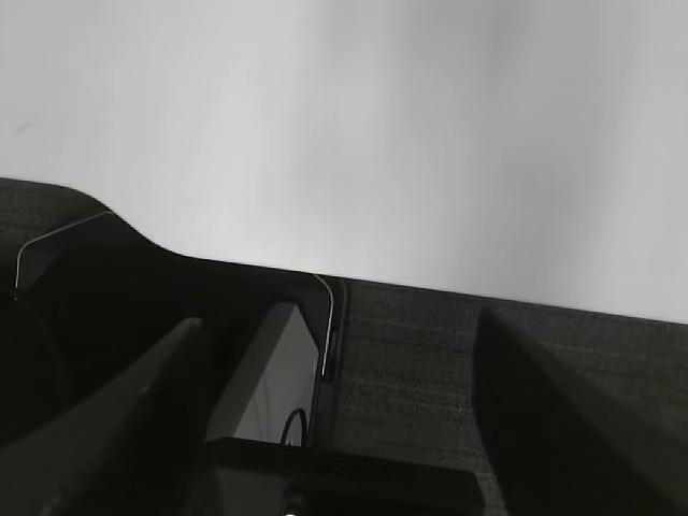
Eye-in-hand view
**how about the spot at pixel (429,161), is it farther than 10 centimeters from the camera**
Yes

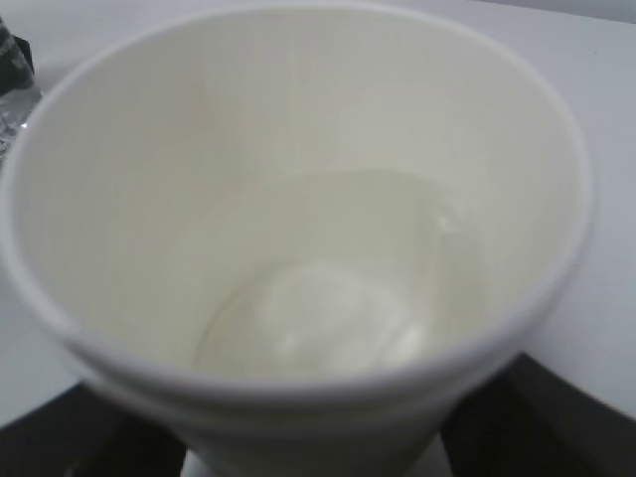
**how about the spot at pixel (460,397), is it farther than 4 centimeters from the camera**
Yes

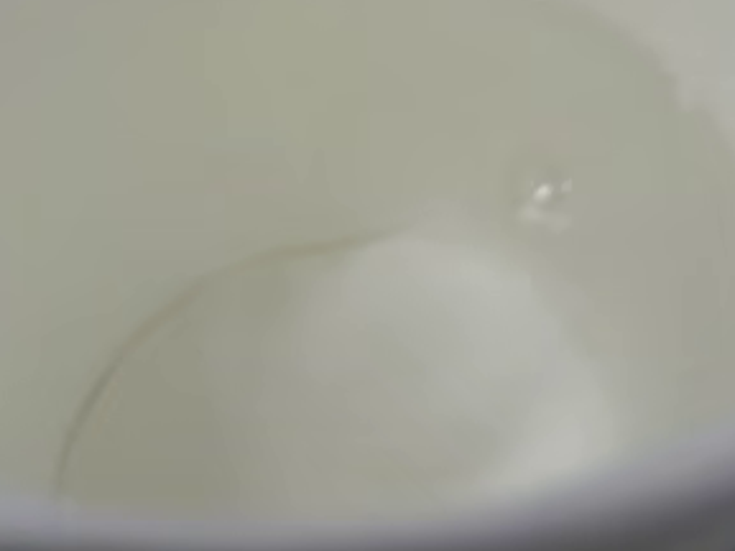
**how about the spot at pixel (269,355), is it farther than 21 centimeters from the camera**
No

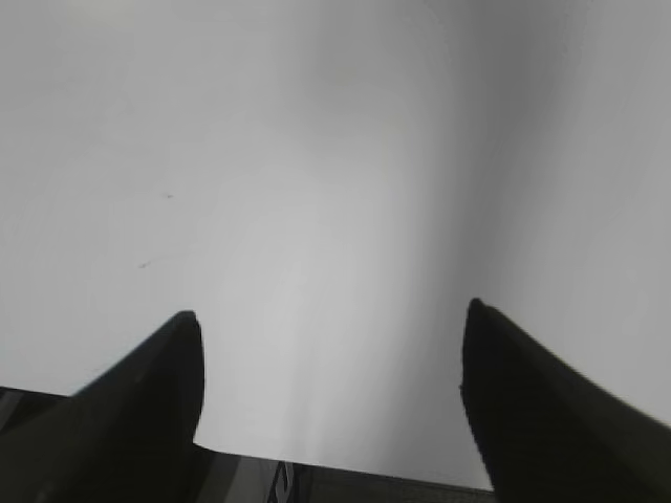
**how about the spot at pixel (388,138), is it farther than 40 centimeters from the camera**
No

